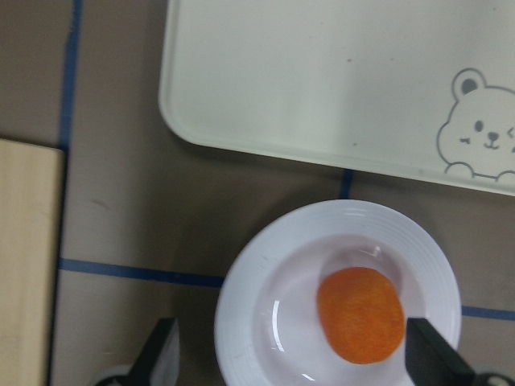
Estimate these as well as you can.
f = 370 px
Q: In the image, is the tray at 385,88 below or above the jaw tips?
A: above
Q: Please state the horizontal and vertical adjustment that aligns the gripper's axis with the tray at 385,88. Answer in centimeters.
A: 9.9 to the right; 13.3 up
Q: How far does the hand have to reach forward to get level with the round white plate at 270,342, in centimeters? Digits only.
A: 16.4
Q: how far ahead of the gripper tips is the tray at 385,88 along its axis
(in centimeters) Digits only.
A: 19.3
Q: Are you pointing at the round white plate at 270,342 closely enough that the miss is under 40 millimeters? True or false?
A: false
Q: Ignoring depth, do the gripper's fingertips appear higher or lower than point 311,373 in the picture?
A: higher
